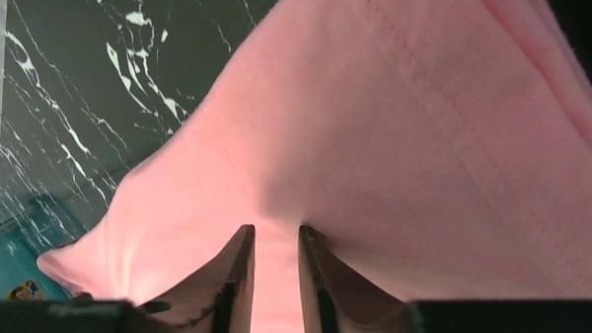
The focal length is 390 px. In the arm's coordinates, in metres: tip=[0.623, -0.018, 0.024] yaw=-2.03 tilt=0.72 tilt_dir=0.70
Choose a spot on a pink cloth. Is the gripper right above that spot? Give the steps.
Pink cloth: at (402, 113)
Where the gripper would land: (281, 227)
Error right in the image ≈ 0.041 m
Error up in the image ≈ 0.060 m
Image right, in the arm's axes = (cos(yaw), sin(yaw)) = (cos(-2.03), sin(-2.03)) = (-0.443, -0.896)
Image up, in the arm's axes = (-sin(yaw), cos(yaw)) = (0.896, -0.443)
Move = error right × image right + error up × image up = 0.041 × (-0.443, -0.896) + 0.060 × (0.896, -0.443) = (0.036, -0.063) m
Target = tip + move = (0.623, -0.018) + (0.036, -0.063) = (0.659, -0.081) m
Length of the move = √(0.036² + (-0.063)²) = 0.073 m
Lined up (within 0.02 m)? 0.073 ≥ 0.02, so no
